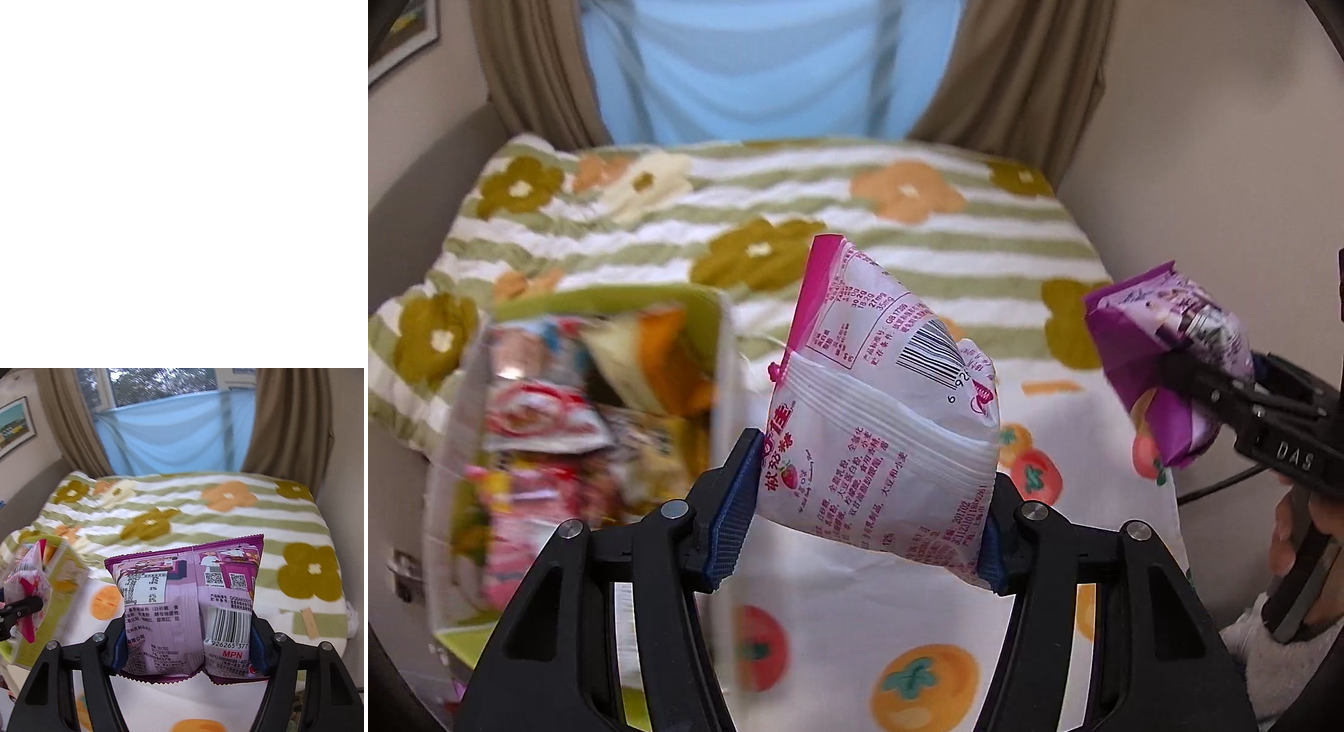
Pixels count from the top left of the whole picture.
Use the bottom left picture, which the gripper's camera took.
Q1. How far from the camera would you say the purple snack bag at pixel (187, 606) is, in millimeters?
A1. 76 millimeters

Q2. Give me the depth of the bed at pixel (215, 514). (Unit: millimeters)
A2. 696 millimeters

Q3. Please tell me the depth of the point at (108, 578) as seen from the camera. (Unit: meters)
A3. 0.569 meters

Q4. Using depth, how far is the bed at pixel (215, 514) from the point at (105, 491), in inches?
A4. 30.9 inches

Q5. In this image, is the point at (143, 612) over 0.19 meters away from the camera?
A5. no

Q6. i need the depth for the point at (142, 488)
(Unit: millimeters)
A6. 951 millimeters

